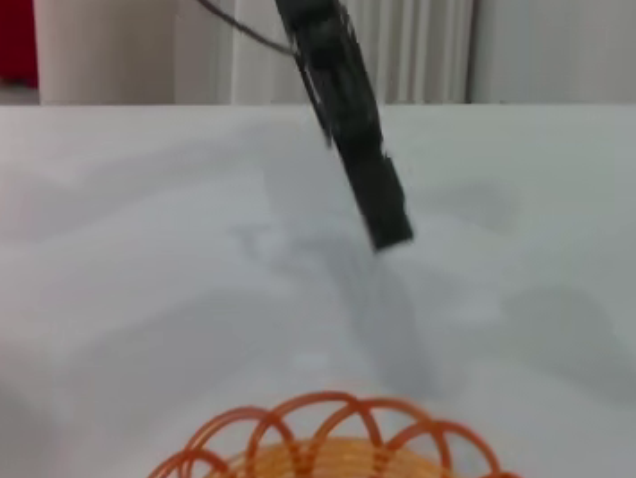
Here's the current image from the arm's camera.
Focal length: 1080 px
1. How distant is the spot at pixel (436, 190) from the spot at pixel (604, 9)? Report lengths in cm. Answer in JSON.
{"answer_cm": 53.3}
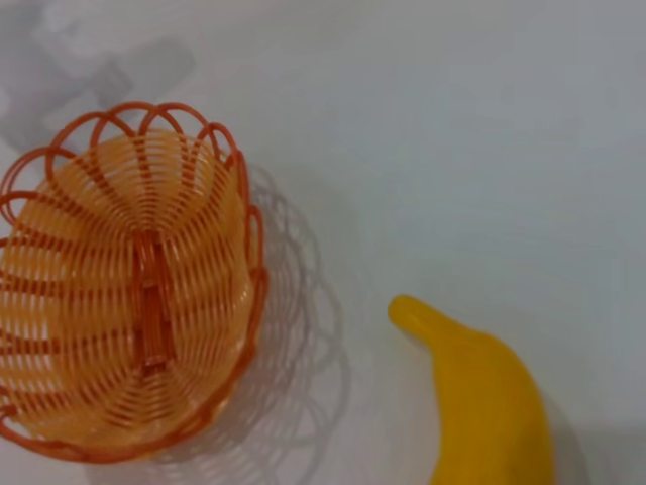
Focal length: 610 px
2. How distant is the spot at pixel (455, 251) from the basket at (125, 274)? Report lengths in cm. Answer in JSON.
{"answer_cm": 15.5}
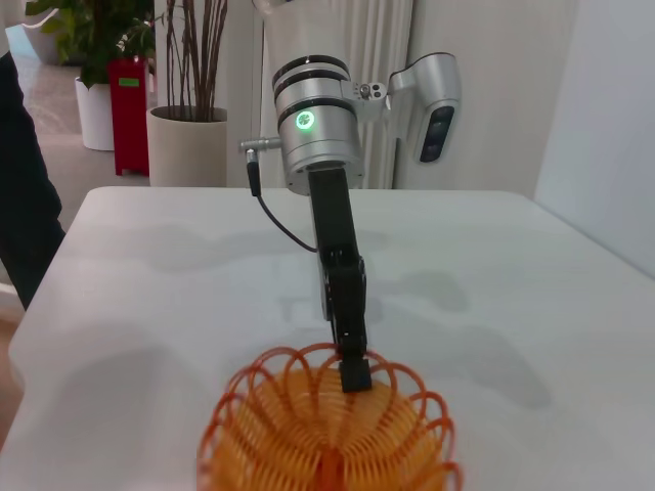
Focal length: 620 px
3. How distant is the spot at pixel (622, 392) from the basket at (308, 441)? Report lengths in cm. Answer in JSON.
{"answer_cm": 24.4}
